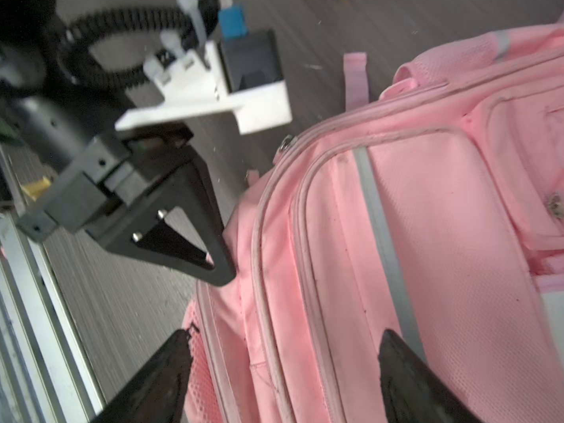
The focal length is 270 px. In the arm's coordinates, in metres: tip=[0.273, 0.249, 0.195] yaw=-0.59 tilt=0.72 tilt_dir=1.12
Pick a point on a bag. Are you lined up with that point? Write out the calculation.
Bag: pixel (457, 238)
Spot straight below the gripper: (298, 306)
Gap right in the image ≈ 0.102 m
Gap up in the image ≈ 0.038 m
Image right, in the arm's axes = (cos(yaw), sin(yaw)) = (cos(-0.59), sin(-0.59)) = (0.831, -0.556)
Image up, in the arm's axes = (-sin(yaw), cos(yaw)) = (0.556, 0.831)
Move = gap right × image right + gap up × image up = 0.102 × (0.831, -0.556) + 0.038 × (0.556, 0.831) = (0.106, -0.025) m
Goal = tip + move = (0.273, 0.249) + (0.106, -0.025) = (0.379, 0.224) m
Distance to move = √(0.106² + (-0.025)²) = 0.109 m
Lined up (within 0.02 m)? 0.109 ≥ 0.02, so no
